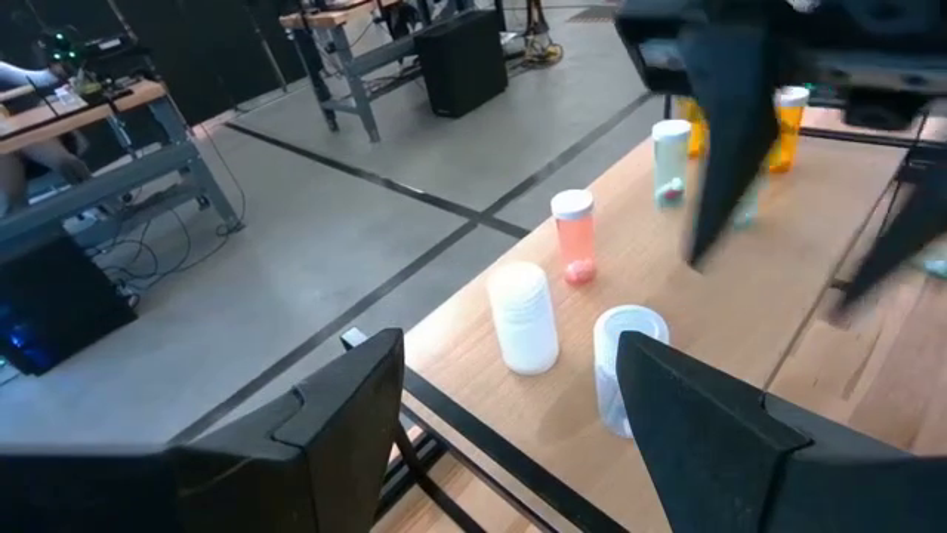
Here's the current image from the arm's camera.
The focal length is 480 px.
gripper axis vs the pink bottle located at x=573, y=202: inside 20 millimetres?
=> no
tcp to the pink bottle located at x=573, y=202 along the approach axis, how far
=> approx. 20.0 centimetres
